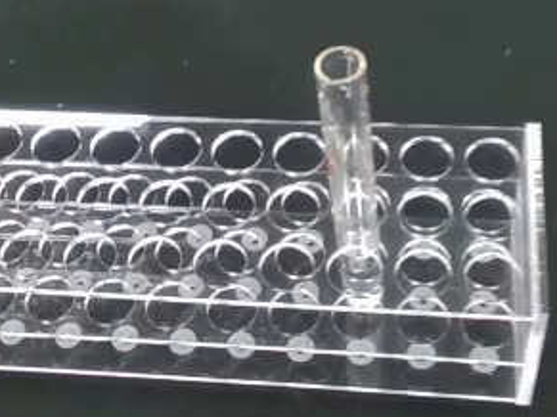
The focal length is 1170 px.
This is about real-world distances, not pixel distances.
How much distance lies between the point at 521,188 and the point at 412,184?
0.150ft

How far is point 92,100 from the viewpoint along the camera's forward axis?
551 millimetres

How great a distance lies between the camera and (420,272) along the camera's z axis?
0.459 metres

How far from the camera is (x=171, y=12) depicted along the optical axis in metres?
0.577

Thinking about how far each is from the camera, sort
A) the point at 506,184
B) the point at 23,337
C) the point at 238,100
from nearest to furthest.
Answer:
the point at 506,184 < the point at 23,337 < the point at 238,100

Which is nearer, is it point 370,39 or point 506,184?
point 506,184

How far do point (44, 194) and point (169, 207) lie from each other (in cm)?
5.6

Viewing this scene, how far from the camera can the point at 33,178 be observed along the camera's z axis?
489mm

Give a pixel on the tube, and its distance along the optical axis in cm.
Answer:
(349,163), 38.8 cm

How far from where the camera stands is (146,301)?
1.580 feet

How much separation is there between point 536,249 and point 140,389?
0.167m

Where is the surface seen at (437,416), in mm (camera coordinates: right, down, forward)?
(60, 79, 453)

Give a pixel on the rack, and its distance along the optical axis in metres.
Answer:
(215, 249), 0.476 metres

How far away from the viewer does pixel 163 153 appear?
0.490 metres

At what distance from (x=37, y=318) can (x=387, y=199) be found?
0.153 metres

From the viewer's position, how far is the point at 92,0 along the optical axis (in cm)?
58.6

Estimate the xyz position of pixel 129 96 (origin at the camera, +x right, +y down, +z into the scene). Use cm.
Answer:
(-7.1, -5.3, 55.1)

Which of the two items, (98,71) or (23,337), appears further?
(98,71)

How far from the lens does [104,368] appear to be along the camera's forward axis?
0.474 meters
